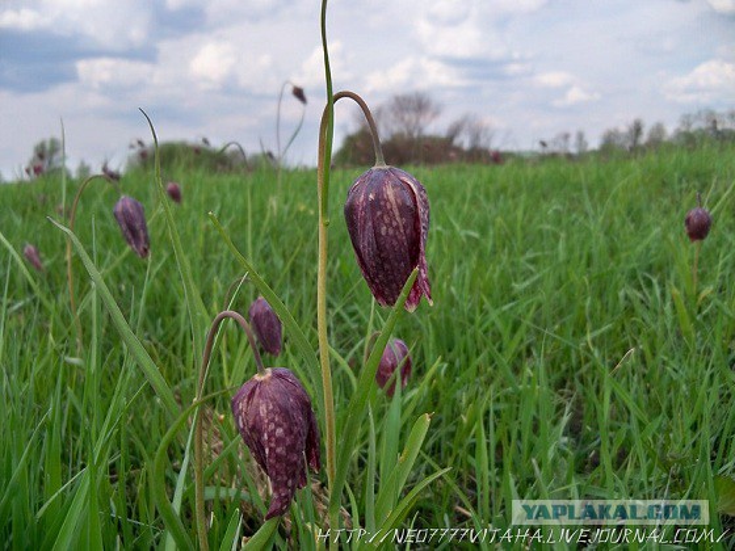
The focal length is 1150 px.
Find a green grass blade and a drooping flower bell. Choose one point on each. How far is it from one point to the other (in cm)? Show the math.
Green grass blade: at (180, 256), depth ≈ 32.7 cm
Drooping flower bell: at (278, 432), depth ≈ 31.5 cm
Gap across the image ≈ 5.6 cm
Depth gap = 32.7 - 31.5 = 1.2 cm
Straight-line distance = √(gap across the image² + depth gap²) = √(5.6² + 1.2²) = 5.7 cm
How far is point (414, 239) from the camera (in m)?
0.321
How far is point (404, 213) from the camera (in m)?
0.318
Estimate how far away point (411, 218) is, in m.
0.319
